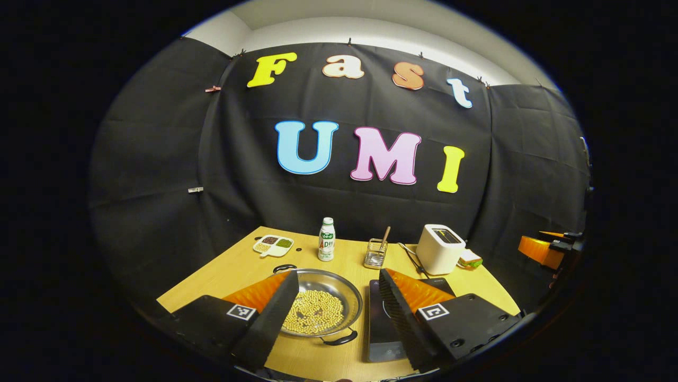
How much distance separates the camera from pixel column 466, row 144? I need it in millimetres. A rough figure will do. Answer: 744
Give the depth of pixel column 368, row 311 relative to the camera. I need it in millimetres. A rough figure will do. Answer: 363
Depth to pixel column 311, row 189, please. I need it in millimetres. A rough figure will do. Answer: 862
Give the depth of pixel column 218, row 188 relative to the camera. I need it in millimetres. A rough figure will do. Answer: 840
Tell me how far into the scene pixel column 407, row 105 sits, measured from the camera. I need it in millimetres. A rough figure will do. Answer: 731
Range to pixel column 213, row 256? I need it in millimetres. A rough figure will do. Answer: 844
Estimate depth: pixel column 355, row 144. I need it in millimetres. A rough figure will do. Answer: 806
